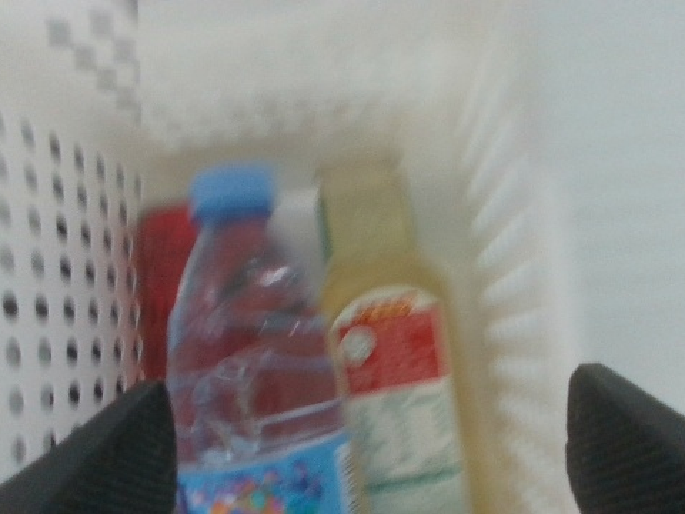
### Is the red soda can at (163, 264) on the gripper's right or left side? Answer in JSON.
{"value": "left"}

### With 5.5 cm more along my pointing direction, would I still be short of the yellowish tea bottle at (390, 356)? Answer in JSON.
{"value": true}

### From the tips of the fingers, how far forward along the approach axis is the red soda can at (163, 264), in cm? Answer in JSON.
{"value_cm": 16.6}

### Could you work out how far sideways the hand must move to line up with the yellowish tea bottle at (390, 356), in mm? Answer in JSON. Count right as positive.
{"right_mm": 10}

